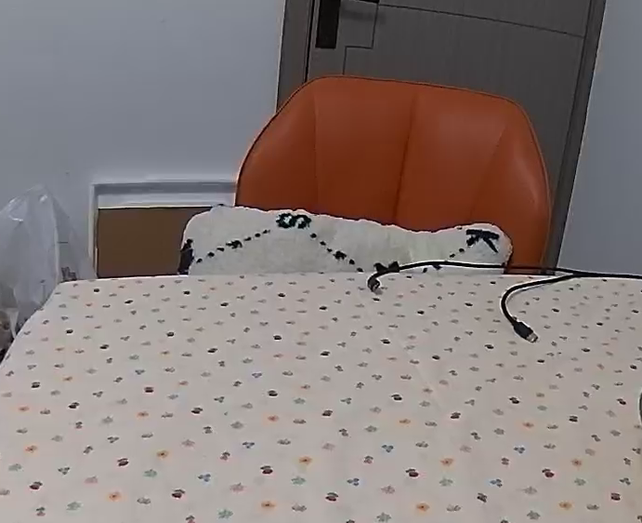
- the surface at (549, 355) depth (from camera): 56 cm
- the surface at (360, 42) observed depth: 178 cm
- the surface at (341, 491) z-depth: 38 cm
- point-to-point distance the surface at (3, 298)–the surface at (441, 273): 123 cm
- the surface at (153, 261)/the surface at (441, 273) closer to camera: The surface at (441, 273)
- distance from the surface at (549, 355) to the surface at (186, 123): 143 cm
